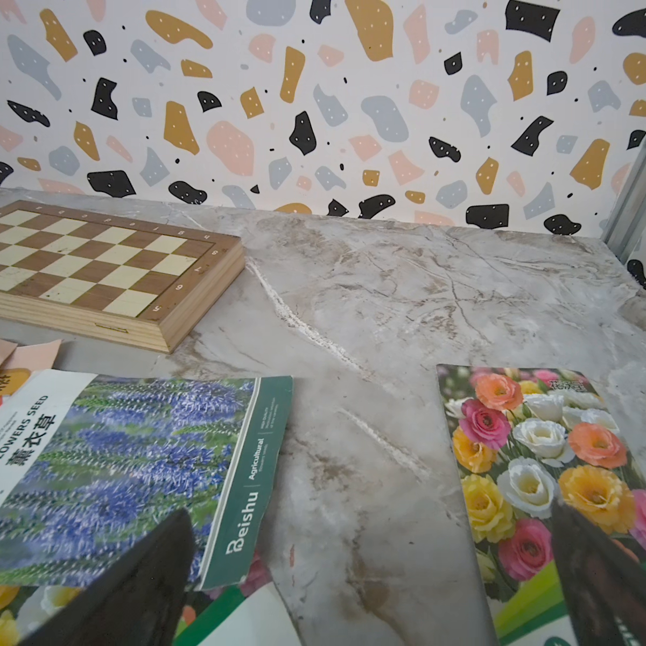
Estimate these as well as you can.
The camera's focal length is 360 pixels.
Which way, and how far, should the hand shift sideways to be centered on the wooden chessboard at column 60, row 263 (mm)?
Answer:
left by 253 mm
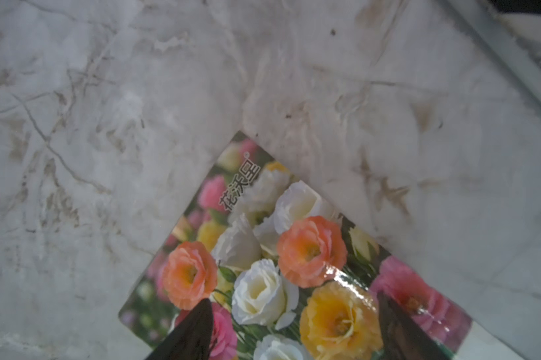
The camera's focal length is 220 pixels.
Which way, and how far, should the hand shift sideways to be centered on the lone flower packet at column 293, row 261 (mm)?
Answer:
left by 2 mm
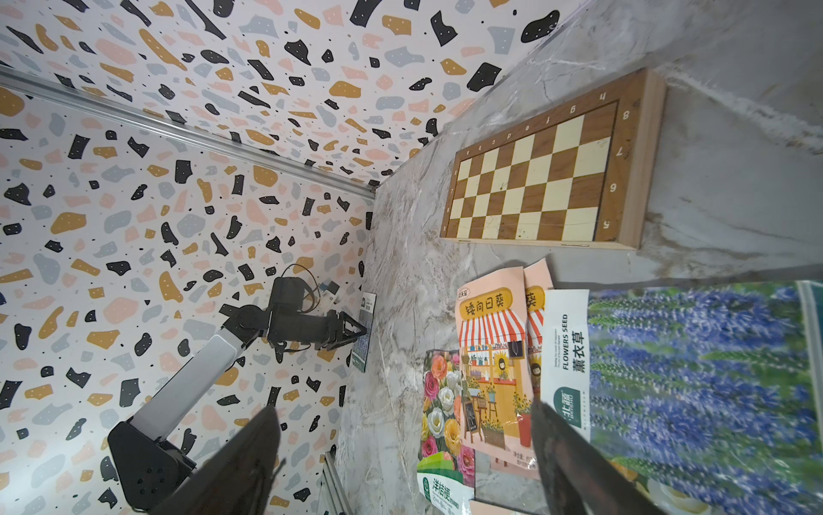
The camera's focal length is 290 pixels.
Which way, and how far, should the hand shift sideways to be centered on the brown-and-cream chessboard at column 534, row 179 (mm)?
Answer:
right by 121 mm
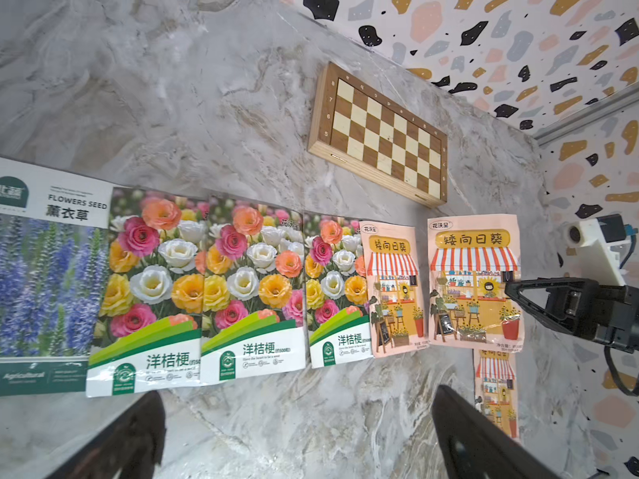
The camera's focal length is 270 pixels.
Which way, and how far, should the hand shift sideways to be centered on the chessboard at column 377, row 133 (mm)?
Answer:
right by 110 mm
